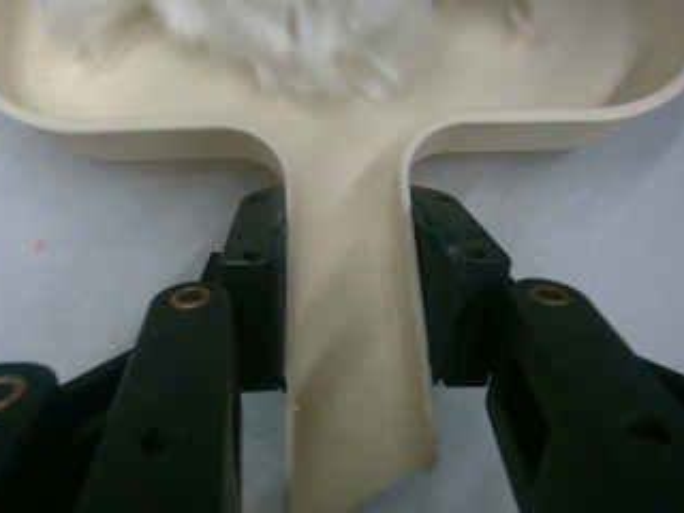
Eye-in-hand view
Input: Find the distance between the spot at pixel (458, 439) and the camera.
Output: 11.2 cm
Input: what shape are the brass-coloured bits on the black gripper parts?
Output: round, like little rings
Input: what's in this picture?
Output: a black two-fingered gripper is holding a cream plastic scoop by its handle, with some white stuff in the pan.
Input: Based on this photo, what's the distance between the cream dustpan at (349, 281) and the spot at pixel (358, 437)?
Output: 3.1 cm
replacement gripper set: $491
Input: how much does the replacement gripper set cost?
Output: $491
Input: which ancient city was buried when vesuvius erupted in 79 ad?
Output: pompeii was buried by that eruption, along with nearby herculaneum.
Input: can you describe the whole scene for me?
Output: a black gripper has its two fingers either side of the handle of a cream, dustpan-like scoop. there's a blurry pile of white, crumpled-looking material in the wide part of the scoop. underneath is a plain pale surface.
